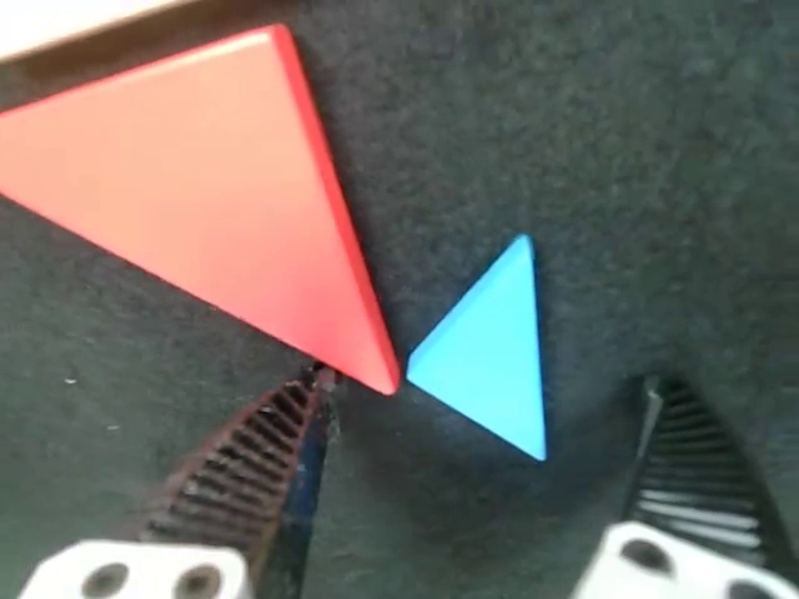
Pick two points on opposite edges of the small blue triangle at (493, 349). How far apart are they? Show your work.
Physical size ~ 2.8 cm
Edges: (410, 355), (539, 347)
Size in pixels = sqrt((539 - 410)**2 + (355 - 347)**2) = 129 px
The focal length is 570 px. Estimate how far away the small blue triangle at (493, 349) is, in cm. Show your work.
Depth = focal length * physical size / size in pixels = 570 * 2.8 / 129 = 12.4 cm
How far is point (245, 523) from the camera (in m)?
0.085
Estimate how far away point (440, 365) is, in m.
0.123
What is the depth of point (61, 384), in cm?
13.8
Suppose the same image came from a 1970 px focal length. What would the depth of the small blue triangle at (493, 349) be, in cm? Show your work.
Depth = focal length * physical size / size in pixels = 1970 * 2.8 / 129 = 42.8 cm
